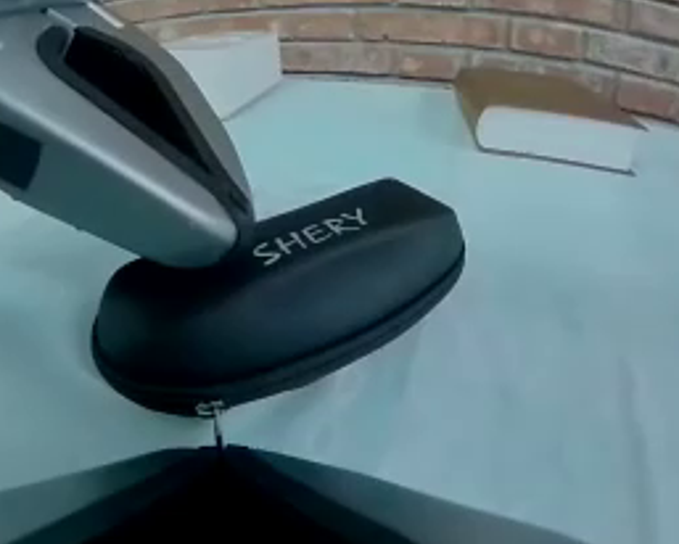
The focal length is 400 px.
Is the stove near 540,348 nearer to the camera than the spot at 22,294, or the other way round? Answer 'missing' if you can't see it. missing
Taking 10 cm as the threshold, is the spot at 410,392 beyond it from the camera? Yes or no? Yes
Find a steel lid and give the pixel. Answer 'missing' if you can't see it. missing
